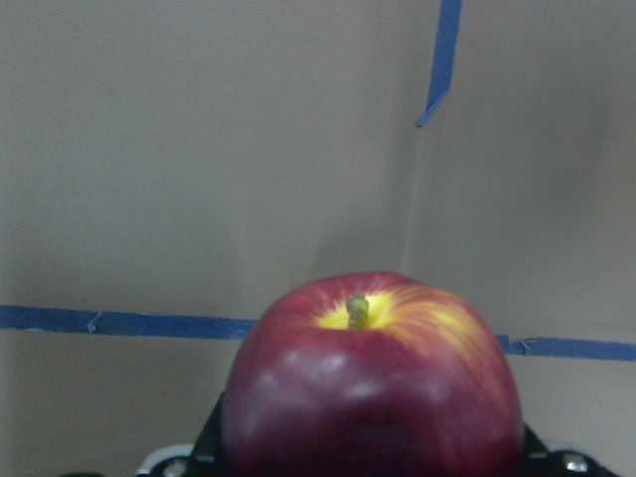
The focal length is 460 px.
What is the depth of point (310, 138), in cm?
19.9
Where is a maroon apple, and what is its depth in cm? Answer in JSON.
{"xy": [368, 373], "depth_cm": 12.4}
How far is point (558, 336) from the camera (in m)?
0.232
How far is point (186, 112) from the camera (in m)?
0.190
